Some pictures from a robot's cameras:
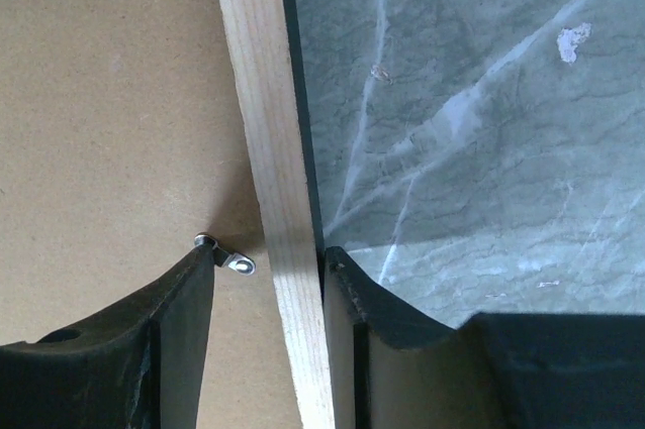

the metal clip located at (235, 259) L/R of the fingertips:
Left.
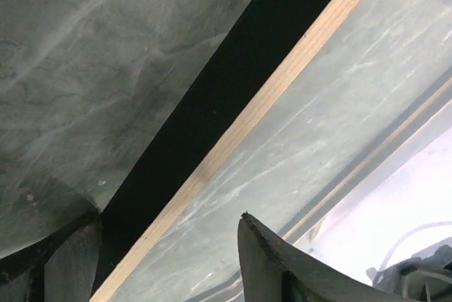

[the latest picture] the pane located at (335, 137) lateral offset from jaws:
Right: 12.2cm.
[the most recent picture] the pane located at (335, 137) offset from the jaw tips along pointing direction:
12.0cm.
